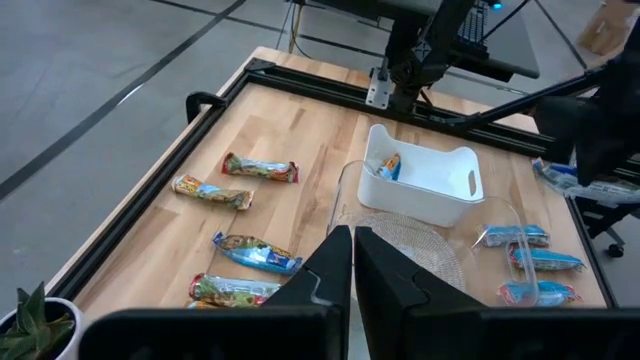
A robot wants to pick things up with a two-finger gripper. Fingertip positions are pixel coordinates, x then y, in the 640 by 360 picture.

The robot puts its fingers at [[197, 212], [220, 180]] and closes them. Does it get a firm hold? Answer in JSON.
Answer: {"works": true}

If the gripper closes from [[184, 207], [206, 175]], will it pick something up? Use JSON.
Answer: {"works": true}

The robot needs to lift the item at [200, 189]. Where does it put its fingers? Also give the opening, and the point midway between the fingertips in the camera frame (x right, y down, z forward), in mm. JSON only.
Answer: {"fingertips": [[201, 211], [219, 182]], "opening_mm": 63, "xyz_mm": [-179, 21, 518]}

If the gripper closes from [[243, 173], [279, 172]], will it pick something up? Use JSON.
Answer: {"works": false, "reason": "too_narrow"}

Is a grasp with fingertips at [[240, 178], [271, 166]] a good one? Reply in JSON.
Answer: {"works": false, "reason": "slips"}

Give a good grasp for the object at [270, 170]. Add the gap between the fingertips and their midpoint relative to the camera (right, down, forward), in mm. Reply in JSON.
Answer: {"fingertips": [[274, 188], [279, 162]], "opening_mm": 64, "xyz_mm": [-81, -15, 570]}

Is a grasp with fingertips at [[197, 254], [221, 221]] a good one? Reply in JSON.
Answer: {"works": false, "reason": "slips"}

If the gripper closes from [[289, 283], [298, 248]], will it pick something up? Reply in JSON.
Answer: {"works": false, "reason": "off_balance"}

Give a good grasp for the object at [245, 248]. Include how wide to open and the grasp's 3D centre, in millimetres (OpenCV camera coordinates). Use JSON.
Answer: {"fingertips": [[265, 278], [275, 243]], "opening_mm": 55, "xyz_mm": [-74, 109, 458]}

